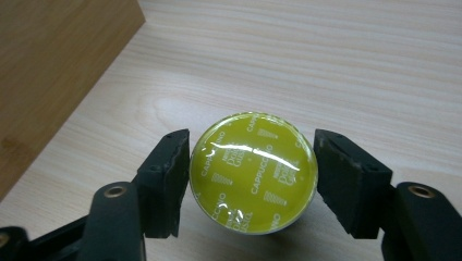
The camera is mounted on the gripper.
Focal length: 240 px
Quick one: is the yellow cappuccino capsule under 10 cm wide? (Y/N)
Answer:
Y
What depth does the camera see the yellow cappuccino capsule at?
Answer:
8.6 cm
